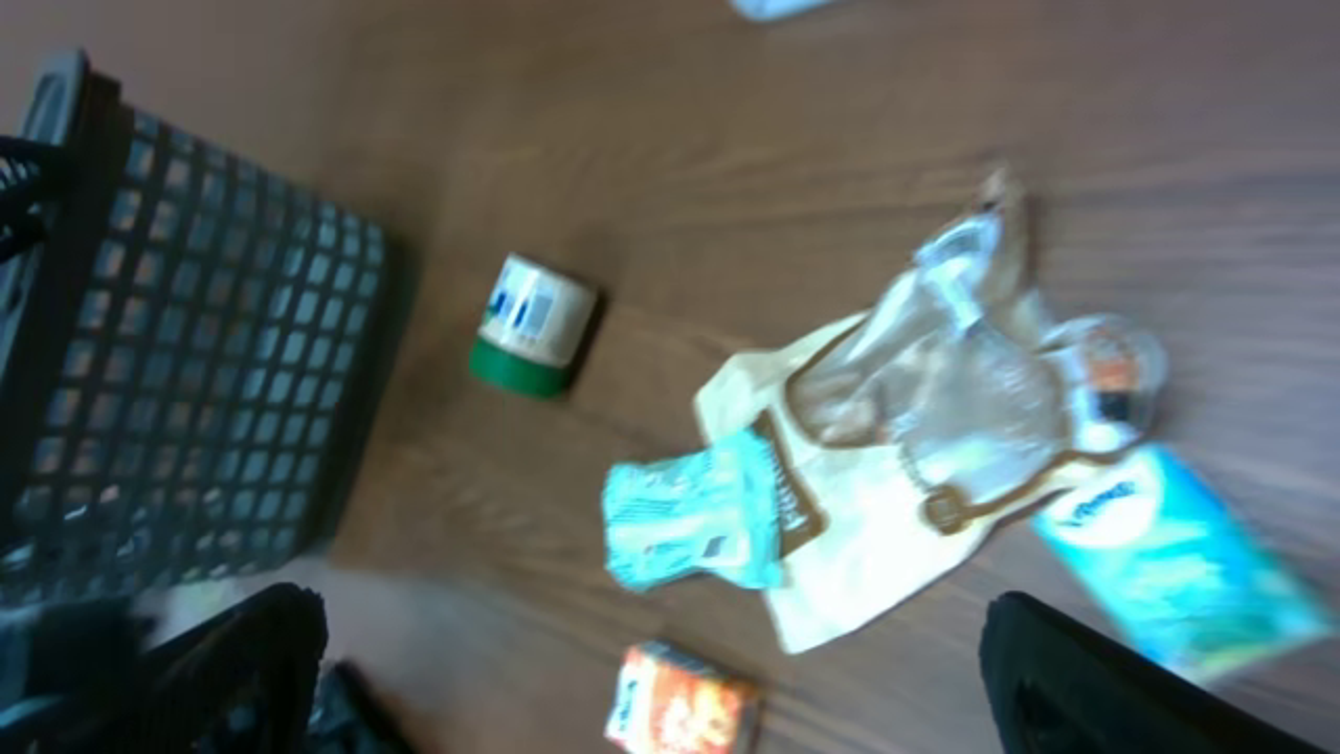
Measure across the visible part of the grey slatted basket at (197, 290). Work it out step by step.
True span ≈ 35.9 cm
Opposite edges: (196, 139), (196, 579)
Span in the image = 579 - 139 = 440 px
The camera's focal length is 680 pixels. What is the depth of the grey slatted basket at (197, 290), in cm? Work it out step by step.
Distance from the camera = focal length · true span / span in the image = 680 · 35.9 / 440 = 55.5 cm
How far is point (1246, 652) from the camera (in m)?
0.218
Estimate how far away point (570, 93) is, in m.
0.557
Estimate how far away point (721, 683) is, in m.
0.348
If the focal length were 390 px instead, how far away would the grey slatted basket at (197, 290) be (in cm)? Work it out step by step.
Distance from the camera = focal length · true span / span in the image = 390 · 35.9 / 440 = 31.8 cm
